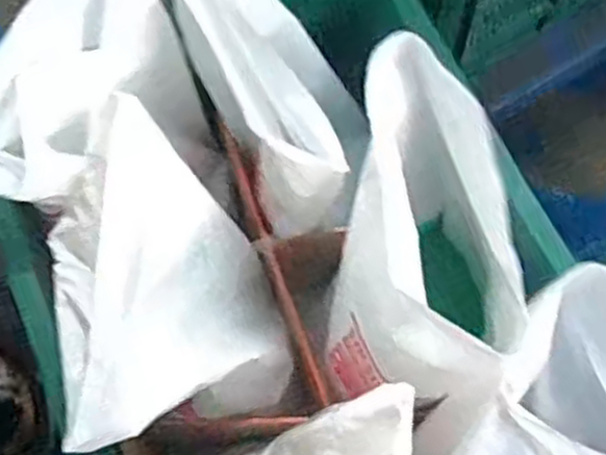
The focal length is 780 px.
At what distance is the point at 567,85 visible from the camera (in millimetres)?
1233

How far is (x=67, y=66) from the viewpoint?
0.56m

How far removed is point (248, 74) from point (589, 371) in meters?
0.31

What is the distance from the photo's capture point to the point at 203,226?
0.59 m

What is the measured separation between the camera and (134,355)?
499 millimetres

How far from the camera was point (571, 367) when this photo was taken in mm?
535

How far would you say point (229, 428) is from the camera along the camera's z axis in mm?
635

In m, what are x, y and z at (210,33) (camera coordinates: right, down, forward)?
(-0.066, -0.138, 0.557)

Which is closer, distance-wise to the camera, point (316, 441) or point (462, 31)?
point (316, 441)

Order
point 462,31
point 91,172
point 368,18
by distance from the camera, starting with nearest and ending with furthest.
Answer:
point 91,172
point 368,18
point 462,31

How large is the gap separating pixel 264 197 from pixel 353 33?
15.6 cm

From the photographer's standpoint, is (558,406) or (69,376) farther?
(558,406)

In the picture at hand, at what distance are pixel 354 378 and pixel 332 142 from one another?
0.20 metres

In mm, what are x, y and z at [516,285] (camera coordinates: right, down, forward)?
(129, 35, 478)

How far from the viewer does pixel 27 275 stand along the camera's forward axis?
538 mm

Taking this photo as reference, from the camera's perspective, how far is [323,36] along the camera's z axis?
2.177ft

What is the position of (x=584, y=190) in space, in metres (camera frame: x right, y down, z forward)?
(0.456, -0.061, 1.285)

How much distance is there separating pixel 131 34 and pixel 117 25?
1.2cm

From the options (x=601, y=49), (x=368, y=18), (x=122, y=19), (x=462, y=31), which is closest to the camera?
(x=122, y=19)

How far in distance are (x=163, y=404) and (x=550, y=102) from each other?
3.007 ft

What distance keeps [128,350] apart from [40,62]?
0.22 meters

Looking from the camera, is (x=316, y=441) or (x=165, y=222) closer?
(x=316, y=441)

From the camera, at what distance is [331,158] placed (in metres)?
0.52
